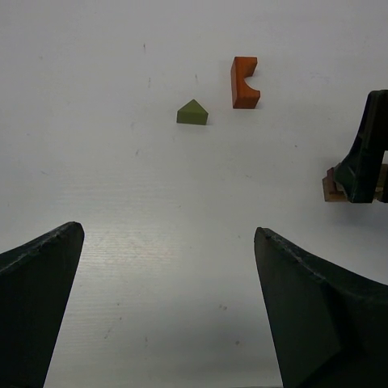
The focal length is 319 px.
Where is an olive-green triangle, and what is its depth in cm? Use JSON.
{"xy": [192, 113], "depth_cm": 39.0}
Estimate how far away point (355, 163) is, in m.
0.31
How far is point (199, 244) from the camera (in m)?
0.38
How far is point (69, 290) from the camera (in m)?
0.14
